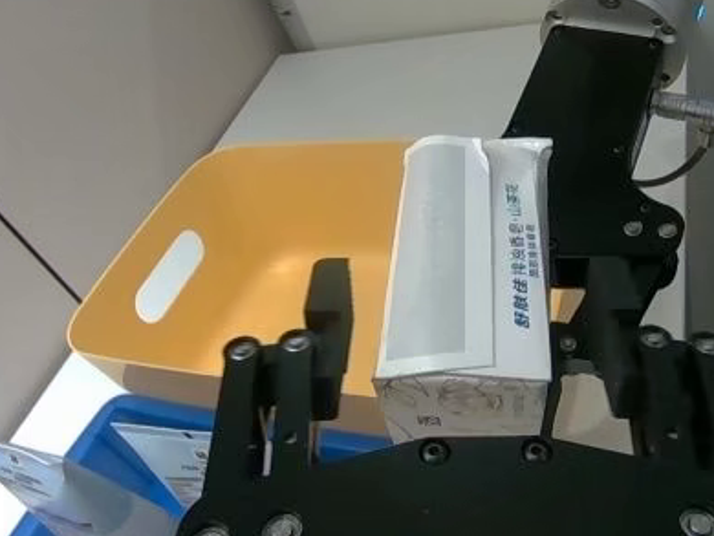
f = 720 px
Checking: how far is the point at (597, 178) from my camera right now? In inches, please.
approx. 8.5 inches
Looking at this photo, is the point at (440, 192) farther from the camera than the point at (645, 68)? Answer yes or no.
no
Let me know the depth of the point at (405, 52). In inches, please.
approx. 33.7 inches
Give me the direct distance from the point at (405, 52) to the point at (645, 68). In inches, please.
approx. 25.6 inches
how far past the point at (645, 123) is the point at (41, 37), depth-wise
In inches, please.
approx. 13.6 inches
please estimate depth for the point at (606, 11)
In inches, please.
approx. 9.9 inches
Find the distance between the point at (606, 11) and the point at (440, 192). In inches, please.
approx. 5.2 inches
